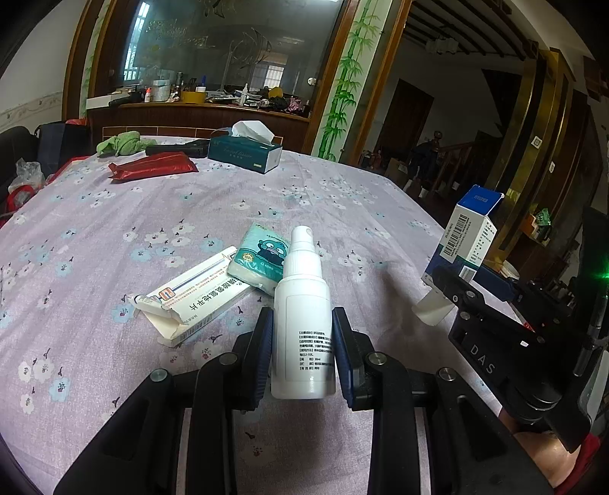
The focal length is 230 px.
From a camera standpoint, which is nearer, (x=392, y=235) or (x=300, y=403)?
(x=300, y=403)

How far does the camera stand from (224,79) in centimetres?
84.6

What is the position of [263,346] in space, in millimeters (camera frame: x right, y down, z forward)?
(-16, 38, 89)

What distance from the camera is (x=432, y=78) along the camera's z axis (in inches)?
128.64

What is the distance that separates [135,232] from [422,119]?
5.389 metres

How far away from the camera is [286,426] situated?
0.393 ft

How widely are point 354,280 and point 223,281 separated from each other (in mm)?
142

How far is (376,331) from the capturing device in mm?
204

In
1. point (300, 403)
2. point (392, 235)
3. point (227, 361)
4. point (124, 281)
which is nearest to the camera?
point (227, 361)

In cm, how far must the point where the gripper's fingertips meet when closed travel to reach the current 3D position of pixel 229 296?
7.6

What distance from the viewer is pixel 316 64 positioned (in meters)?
0.863

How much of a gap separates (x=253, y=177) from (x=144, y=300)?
0.342 metres

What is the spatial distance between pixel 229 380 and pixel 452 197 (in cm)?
350.0

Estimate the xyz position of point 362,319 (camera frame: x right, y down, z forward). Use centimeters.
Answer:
(5.6, 6.3, 21.3)

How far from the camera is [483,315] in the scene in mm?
106

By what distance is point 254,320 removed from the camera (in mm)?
184

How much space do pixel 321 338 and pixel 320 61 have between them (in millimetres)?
1232

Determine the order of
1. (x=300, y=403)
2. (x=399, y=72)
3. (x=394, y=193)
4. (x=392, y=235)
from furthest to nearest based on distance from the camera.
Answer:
1. (x=399, y=72)
2. (x=394, y=193)
3. (x=392, y=235)
4. (x=300, y=403)

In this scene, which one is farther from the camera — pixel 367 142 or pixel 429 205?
pixel 367 142

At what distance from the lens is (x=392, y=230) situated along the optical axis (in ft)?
1.299

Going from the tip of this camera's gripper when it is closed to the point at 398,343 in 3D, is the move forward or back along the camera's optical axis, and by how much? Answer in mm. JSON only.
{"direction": "forward", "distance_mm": 67}

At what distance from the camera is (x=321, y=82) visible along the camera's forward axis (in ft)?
2.787

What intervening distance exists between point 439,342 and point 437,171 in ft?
10.939

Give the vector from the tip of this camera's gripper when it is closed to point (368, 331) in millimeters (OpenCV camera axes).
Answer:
(61, 38, 71)

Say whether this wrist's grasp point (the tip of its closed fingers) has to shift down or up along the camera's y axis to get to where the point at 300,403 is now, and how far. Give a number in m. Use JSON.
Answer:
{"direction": "down", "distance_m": 0.067}

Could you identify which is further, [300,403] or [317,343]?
[300,403]

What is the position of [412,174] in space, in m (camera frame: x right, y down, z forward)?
(1.566, -1.128, 2.963)
